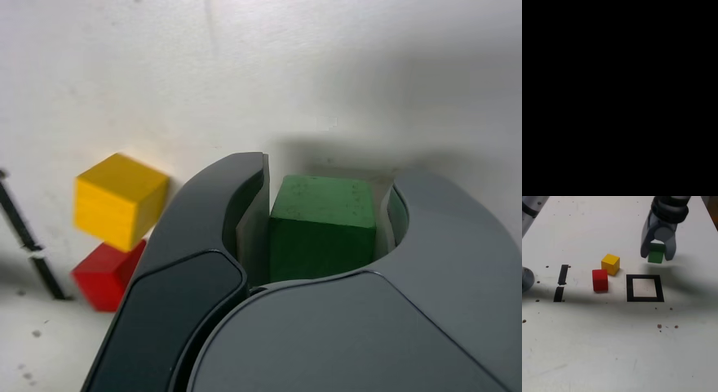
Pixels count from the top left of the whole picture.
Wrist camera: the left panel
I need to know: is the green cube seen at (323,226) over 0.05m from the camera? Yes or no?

yes

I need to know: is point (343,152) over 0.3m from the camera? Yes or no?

no

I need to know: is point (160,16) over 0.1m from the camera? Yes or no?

yes

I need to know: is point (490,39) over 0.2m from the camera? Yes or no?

no

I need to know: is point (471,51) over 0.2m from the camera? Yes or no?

no

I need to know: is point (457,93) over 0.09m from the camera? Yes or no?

yes

